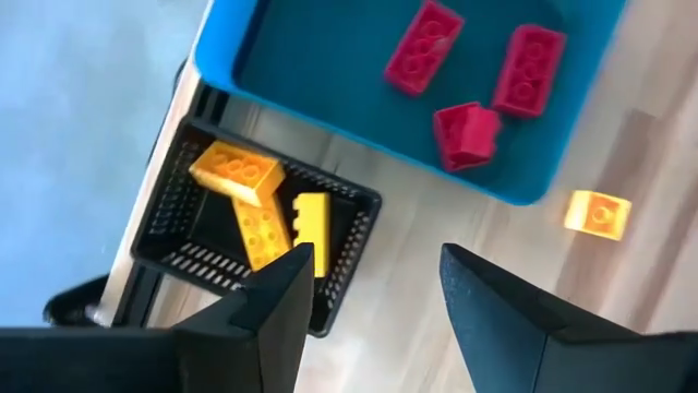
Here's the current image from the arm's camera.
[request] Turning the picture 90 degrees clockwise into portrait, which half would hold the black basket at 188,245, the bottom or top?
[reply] top
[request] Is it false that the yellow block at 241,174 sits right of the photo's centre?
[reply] yes
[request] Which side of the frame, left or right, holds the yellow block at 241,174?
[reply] left
